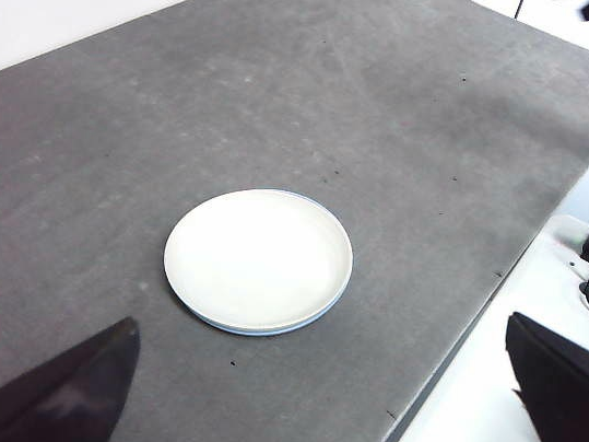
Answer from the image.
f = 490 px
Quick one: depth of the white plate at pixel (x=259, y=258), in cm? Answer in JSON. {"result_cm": 57.8}
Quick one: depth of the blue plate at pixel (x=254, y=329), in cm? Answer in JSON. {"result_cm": 50.6}
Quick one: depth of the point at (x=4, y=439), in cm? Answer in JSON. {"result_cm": 8.2}
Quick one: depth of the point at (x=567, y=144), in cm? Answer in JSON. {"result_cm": 73.9}
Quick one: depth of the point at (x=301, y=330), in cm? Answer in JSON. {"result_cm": 52.1}
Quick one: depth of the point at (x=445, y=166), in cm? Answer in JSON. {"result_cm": 69.6}
